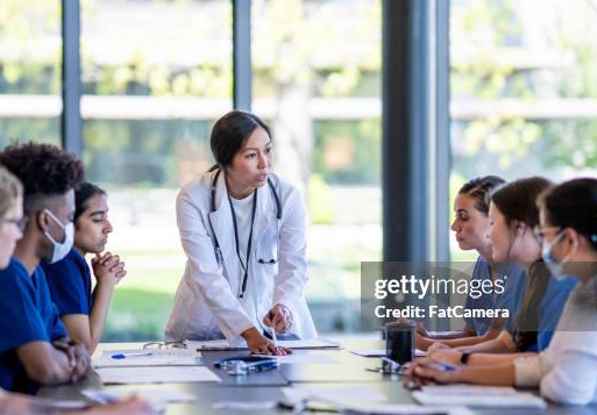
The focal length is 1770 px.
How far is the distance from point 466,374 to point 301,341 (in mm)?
1976

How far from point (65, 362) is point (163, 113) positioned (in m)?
5.57

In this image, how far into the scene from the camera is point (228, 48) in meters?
10.3

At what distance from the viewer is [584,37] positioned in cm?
986

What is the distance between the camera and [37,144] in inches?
209

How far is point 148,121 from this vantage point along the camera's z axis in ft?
34.3

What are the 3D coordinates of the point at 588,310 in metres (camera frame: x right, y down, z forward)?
(0.71, 0.25, 4.36)

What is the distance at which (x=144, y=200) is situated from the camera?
10425 mm

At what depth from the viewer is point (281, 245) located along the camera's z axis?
6.95m

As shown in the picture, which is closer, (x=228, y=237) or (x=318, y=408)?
(x=318, y=408)

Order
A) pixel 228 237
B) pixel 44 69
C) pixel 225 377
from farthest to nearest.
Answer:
pixel 44 69 → pixel 228 237 → pixel 225 377

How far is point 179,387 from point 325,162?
6025 mm

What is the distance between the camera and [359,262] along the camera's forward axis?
35.7 ft

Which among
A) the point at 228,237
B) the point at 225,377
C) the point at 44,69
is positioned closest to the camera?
the point at 225,377

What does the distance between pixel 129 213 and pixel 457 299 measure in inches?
128

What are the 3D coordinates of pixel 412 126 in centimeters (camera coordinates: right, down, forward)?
(64, -46, 1000)

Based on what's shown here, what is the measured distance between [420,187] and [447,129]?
0.51m

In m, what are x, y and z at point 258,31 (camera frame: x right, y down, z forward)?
(-0.23, -1.03, 10.36)

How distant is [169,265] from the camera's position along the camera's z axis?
10351mm

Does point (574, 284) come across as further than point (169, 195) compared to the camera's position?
No

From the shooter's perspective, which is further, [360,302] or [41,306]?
[360,302]

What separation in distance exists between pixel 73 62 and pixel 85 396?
18.1 feet

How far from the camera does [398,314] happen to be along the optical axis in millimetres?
9745
